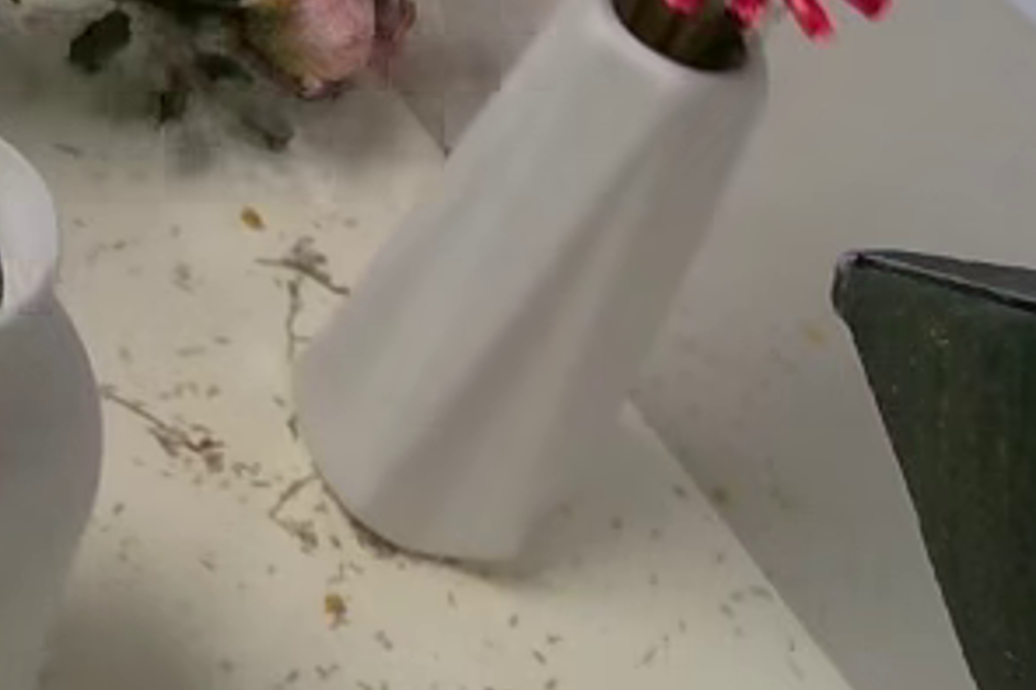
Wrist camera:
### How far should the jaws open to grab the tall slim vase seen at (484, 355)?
The tall slim vase seen at (484, 355): about 6.2 centimeters.

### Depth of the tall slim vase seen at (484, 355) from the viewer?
I'd estimate 30.4 centimeters.

